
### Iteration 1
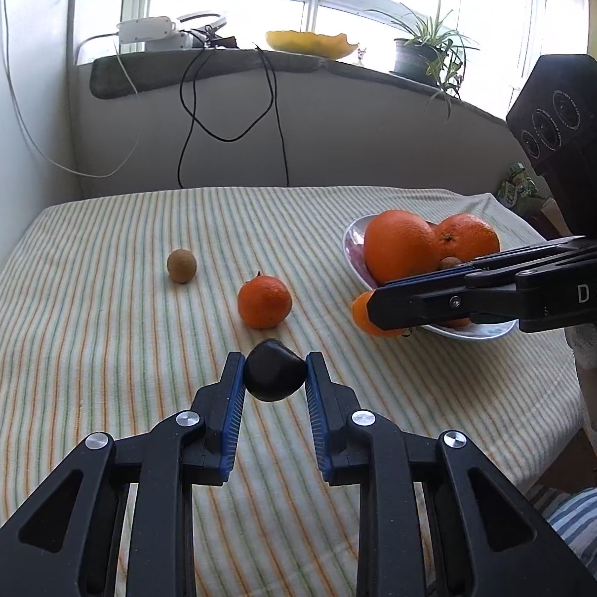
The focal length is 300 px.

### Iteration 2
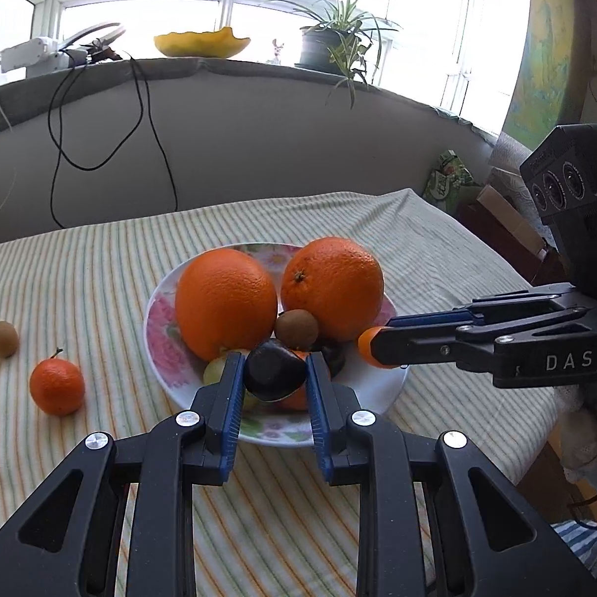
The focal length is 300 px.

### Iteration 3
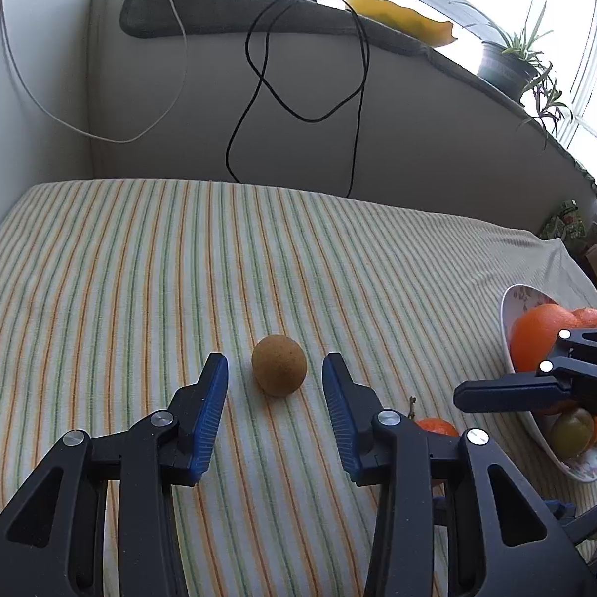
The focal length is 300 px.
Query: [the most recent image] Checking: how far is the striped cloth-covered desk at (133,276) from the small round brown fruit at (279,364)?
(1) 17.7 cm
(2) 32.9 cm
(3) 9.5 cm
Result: (3)
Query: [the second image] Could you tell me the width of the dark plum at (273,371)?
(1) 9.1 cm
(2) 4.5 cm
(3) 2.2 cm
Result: (3)
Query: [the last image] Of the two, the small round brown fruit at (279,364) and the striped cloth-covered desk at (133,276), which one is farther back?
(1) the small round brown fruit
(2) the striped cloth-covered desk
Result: (2)
